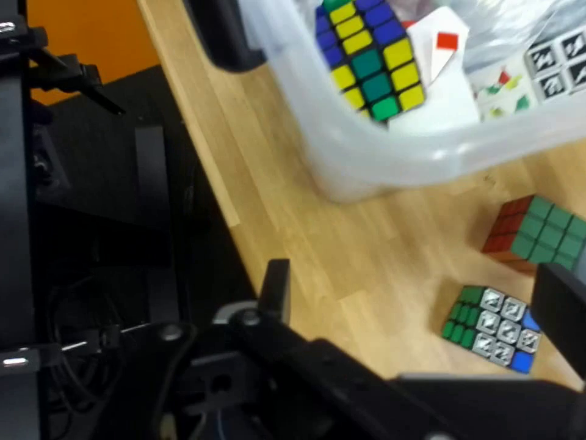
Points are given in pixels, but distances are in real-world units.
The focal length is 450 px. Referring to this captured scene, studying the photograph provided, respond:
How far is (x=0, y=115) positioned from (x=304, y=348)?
43.1cm

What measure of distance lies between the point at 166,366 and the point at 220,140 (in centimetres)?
34.1

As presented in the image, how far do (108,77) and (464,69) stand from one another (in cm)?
105.8

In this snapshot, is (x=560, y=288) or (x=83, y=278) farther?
(x=83, y=278)

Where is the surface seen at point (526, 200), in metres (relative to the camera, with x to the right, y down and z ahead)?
(0.204, -0.017, 0.375)

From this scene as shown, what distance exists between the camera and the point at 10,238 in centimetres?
40.5

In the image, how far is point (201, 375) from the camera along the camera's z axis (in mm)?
111

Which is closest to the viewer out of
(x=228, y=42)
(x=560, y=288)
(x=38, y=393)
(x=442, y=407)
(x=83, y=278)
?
(x=442, y=407)

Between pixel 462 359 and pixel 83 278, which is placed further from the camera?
pixel 83 278

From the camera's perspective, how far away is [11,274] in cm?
40.1

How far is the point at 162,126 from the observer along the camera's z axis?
117.2 centimetres

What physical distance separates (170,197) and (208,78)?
0.75 m

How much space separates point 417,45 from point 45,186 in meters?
1.11

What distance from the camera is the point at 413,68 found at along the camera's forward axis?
26.9 cm

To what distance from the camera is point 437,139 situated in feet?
0.45

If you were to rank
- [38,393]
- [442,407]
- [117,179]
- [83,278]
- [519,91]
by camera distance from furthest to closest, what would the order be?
[117,179] > [83,278] > [38,393] > [519,91] > [442,407]

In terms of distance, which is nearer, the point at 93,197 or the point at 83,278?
the point at 83,278

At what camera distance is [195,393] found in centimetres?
11.3

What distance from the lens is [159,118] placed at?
3.867 ft

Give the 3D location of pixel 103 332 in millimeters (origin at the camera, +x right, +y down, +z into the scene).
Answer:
(-182, 109, 450)

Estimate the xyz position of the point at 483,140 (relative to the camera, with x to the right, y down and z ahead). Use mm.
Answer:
(60, -25, 137)

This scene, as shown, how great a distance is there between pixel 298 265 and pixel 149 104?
36.20 inches

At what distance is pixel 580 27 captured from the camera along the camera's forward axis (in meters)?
0.27
